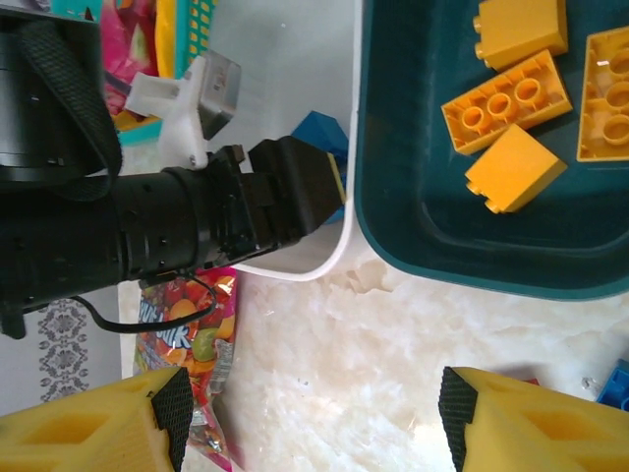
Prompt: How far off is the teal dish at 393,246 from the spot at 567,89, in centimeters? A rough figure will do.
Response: 13 cm.

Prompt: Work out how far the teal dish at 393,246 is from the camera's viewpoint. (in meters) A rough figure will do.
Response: 0.24 m.

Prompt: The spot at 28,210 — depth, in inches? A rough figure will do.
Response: 6 in.

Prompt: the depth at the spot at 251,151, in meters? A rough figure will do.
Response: 0.23 m.

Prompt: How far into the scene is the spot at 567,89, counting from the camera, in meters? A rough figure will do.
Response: 0.22 m.

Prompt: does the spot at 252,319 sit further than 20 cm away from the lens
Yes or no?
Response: Yes.

